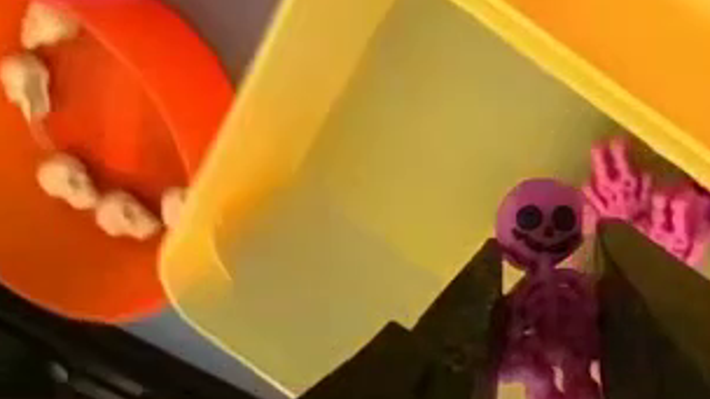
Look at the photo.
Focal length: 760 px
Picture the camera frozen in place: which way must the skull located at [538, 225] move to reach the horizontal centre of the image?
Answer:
Left
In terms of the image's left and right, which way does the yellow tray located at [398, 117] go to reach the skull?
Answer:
Right
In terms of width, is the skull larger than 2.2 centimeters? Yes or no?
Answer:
No
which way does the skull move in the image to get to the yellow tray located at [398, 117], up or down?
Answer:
Up
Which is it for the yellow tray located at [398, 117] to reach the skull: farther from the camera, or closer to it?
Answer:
Closer
